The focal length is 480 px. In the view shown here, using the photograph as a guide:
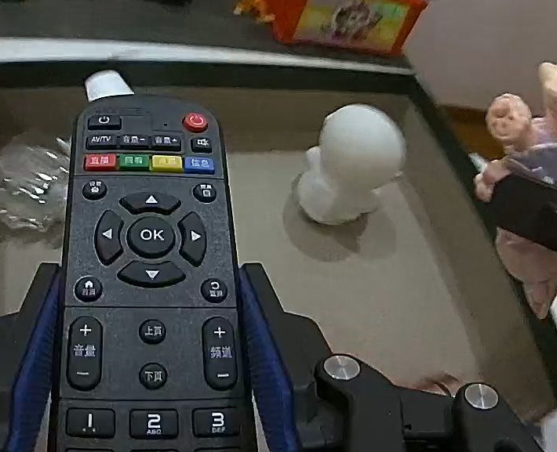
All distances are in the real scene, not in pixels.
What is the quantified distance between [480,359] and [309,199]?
14.6cm

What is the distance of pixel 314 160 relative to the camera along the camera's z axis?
27.6 cm

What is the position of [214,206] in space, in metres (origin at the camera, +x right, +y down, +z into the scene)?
(-0.017, -0.005, 0.127)

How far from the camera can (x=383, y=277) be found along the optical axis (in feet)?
0.92

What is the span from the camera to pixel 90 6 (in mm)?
821

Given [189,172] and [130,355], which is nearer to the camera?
[130,355]

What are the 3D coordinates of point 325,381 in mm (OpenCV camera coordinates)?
(10, 28, 84)

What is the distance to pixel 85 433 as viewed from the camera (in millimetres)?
90

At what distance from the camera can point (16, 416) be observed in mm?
68

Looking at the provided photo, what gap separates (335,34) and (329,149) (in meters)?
0.81

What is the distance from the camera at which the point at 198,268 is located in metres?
0.12

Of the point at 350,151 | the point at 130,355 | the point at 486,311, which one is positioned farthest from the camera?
the point at 486,311

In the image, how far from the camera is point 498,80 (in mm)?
1652

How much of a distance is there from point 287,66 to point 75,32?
2.178ft

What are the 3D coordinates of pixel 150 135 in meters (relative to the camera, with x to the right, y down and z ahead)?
(-0.036, -0.026, 0.133)

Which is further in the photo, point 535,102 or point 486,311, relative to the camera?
point 535,102

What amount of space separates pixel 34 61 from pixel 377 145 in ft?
0.60

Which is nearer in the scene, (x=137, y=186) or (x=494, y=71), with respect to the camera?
(x=137, y=186)

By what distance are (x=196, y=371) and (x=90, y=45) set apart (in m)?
0.80

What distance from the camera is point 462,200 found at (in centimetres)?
29.1

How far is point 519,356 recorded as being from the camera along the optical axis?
24.9cm

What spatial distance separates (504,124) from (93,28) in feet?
2.73

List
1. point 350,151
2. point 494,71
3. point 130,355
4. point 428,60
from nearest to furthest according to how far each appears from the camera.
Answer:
point 130,355, point 350,151, point 428,60, point 494,71
